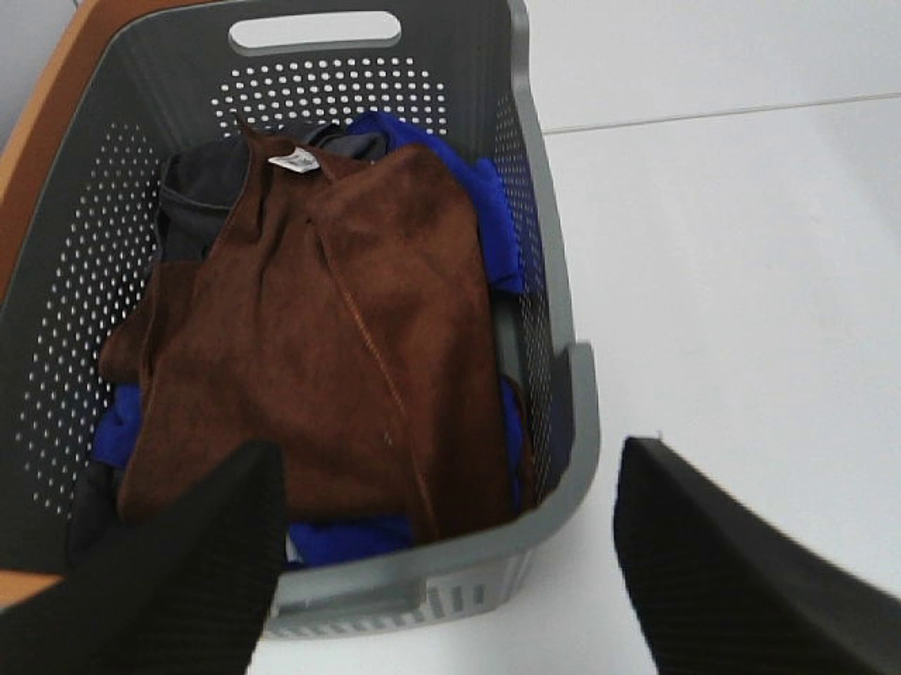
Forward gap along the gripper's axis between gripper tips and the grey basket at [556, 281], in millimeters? Around 199 millimeters
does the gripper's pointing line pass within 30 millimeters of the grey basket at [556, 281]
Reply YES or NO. NO
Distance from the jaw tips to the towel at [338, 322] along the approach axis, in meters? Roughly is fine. Around 0.25 meters
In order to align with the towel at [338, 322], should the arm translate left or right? Left
